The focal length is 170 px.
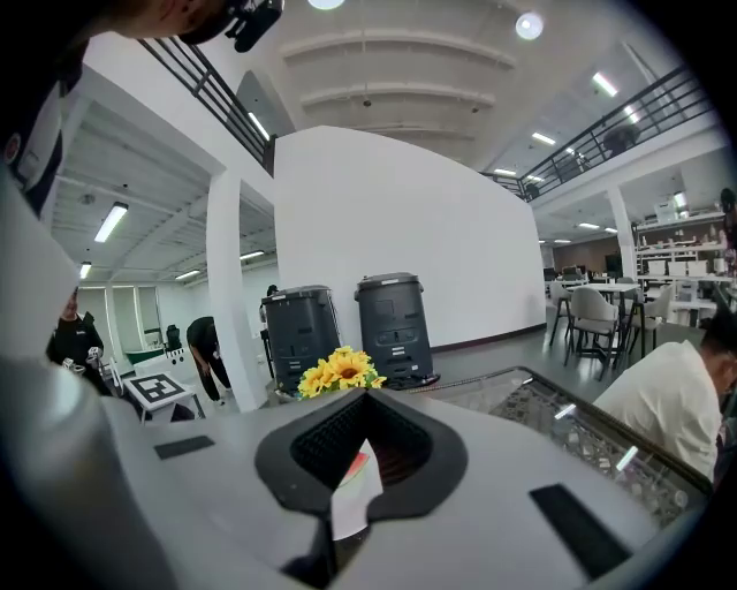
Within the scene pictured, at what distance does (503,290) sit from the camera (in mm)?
2070

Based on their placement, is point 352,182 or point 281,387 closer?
point 281,387

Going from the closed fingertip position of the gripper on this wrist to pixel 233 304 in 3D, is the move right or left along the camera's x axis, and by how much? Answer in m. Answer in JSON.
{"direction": "left", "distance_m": 1.122}

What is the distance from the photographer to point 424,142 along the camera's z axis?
176.49 inches

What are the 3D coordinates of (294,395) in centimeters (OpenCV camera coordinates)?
(-63.1, 81.8, 131.1)

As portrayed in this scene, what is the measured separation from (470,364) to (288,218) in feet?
9.22

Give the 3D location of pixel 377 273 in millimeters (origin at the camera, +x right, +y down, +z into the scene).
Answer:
(109, -320, 2084)

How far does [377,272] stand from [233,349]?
5.559ft

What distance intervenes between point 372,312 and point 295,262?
1.32 meters

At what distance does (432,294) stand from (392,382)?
1204 mm

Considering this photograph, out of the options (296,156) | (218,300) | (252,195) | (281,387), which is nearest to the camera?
(218,300)

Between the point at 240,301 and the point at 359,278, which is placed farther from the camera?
the point at 359,278

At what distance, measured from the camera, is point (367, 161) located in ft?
6.43

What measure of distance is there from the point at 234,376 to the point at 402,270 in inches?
82.14

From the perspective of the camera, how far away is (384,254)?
2064 millimetres

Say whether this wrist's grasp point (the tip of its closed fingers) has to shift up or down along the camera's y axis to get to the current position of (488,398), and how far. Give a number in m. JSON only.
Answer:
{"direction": "down", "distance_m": 0.197}

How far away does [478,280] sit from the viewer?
2.07m

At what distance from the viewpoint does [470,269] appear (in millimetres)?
2060

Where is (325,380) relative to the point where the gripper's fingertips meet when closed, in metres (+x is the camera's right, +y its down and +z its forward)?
(-0.072, 0.096, 0.193)

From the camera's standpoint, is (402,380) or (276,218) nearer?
(402,380)

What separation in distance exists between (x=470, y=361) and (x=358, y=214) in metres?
2.18

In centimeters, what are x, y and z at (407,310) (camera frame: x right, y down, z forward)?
(30.8, 8.3, 135.0)

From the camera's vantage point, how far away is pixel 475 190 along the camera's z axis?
1.98 metres

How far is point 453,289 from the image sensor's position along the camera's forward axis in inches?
82.14

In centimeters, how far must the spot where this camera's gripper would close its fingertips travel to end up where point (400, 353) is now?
134.1

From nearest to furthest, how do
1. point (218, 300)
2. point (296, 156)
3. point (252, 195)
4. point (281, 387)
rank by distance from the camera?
point (218, 300) < point (281, 387) < point (252, 195) < point (296, 156)

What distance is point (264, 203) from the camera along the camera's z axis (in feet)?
6.16
